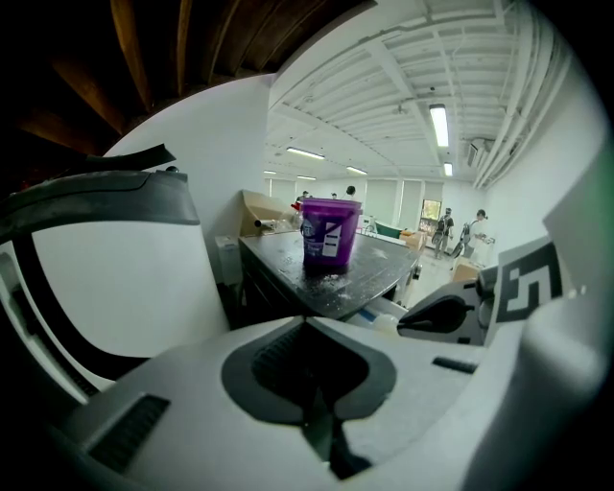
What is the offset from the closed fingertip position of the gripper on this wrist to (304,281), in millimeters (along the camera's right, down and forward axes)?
(-8, 18, 174)

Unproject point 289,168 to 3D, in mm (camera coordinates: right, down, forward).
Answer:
(-583, -2908, 5042)

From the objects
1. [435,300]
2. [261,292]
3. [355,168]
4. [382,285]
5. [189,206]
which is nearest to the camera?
[435,300]

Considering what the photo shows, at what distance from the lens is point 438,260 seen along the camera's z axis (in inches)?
134.84

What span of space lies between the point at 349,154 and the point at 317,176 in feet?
5.877

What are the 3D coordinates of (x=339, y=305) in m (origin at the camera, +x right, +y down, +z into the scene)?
(0.054, 0.095, 0.217)

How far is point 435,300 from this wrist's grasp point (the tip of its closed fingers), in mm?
157

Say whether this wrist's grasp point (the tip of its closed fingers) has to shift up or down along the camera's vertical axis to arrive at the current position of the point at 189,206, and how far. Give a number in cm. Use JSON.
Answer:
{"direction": "up", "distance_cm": 12.6}

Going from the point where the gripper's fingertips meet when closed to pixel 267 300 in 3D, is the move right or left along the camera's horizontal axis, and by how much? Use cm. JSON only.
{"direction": "left", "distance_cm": 10.9}

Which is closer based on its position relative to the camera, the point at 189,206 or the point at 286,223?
the point at 189,206

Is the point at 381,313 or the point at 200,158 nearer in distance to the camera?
the point at 381,313

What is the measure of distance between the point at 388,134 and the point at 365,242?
10.658 ft

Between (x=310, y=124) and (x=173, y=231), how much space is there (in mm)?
2902

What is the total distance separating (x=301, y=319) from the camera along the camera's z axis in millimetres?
99

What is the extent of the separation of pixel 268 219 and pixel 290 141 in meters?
2.911

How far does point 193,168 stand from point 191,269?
4.244 ft

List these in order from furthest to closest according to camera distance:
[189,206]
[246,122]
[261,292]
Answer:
[246,122], [261,292], [189,206]

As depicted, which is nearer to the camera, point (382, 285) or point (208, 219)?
point (382, 285)

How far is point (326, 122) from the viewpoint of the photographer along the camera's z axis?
2.264 metres

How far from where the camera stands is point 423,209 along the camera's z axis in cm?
444.3

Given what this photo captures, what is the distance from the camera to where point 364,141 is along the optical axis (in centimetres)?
289.9

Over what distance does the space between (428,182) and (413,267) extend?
20.058 feet

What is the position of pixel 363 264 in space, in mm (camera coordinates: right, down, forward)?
(160, 51, 380)

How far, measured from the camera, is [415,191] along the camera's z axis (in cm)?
444.7

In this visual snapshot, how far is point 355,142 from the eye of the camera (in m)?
2.893

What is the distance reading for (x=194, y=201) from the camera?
1082mm

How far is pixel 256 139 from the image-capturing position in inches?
49.79
